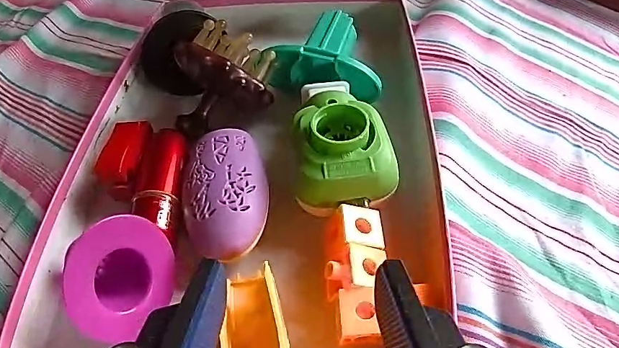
To check whether a tray fits between them, you run a ruler from the magenta flanged cap @ <119, 268> toward the green toy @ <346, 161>. Which way in the picture does it point, right or left? Answer in JSON.
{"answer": "right"}
A curtain is raised over the photo from its bottom edge. Which of the magenta flanged cap @ <119, 268> or the green toy gets covered first? Answer in JSON.
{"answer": "the magenta flanged cap"}
If the image were displayed upside down on a monitor, which of the magenta flanged cap @ <119, 268> or the green toy would a viewer see further up the screen? Answer in JSON.
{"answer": "the magenta flanged cap"}
If the wrist camera were rolled a half turn about its viewing axis before the shot, which side of the green toy would the magenta flanged cap @ <119, 268> appear on, right or left? Answer in JSON.
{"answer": "right"}
